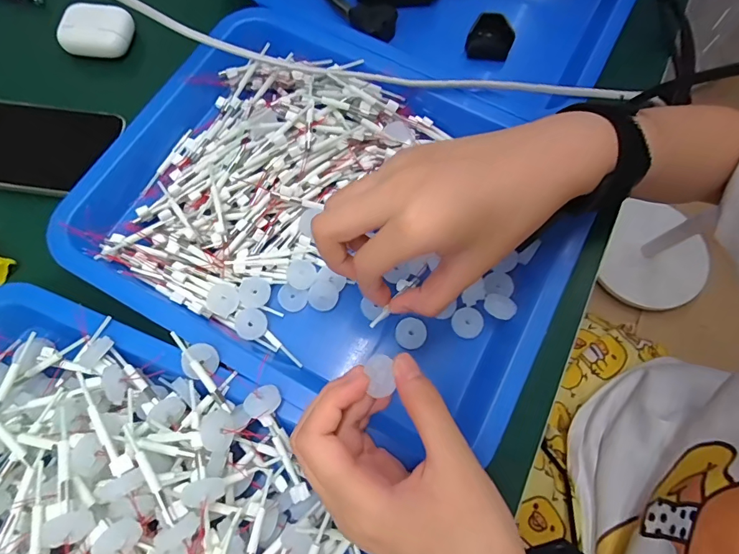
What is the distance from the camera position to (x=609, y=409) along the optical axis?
0.470 metres

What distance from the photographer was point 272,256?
30.3cm

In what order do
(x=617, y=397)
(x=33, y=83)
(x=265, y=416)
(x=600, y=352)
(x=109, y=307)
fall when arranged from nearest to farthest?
(x=265, y=416)
(x=109, y=307)
(x=33, y=83)
(x=617, y=397)
(x=600, y=352)

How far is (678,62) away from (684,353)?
3.192 feet

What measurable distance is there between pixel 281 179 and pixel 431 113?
13.6cm

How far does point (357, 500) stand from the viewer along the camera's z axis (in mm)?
186

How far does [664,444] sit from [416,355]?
28.0cm

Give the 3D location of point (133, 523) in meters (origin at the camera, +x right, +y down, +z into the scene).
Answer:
(-0.113, 0.118, 0.202)

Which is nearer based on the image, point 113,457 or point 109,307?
point 113,457

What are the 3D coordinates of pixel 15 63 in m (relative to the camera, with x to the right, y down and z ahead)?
(-0.330, -0.199, 0.390)

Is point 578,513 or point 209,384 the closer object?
point 209,384

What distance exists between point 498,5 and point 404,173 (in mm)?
338

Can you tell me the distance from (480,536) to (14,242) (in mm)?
370

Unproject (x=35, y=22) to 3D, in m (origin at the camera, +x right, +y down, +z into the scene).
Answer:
(-0.311, -0.237, 0.389)

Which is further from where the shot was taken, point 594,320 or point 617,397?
point 594,320

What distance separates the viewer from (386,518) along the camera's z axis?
18.5cm

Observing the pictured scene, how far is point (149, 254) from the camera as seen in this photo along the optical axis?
0.303 m

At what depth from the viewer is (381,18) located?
372 mm

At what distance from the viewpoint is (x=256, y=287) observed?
29.7 cm

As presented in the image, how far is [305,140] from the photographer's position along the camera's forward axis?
315 millimetres

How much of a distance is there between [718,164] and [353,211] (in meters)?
0.281

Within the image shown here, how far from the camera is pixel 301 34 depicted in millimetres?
350

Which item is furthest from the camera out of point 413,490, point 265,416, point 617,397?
point 617,397
